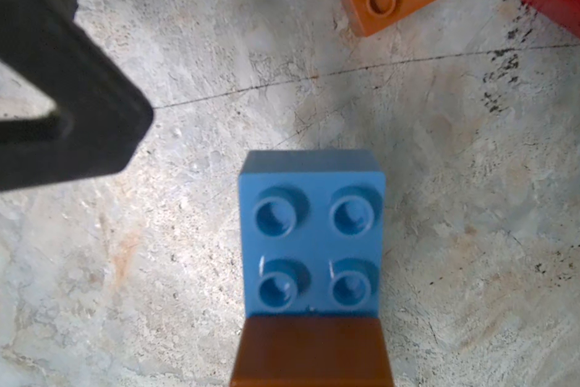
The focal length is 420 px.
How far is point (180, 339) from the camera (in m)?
0.187
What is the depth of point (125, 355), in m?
0.187
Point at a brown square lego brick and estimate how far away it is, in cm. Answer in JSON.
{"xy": [310, 382], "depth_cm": 7.7}
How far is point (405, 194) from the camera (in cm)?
17.4
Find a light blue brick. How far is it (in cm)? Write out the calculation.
Location: (310, 196)
Opposite edges: (241, 233), (381, 232)
Size in pixels = √((381 - 241)² + (233 - 232)²) = 140 px
Actual size ≈ 3.0 cm
Distance = focal length × actual size / size in pixels = 420 × 3.0 / 140 = 9.0 cm
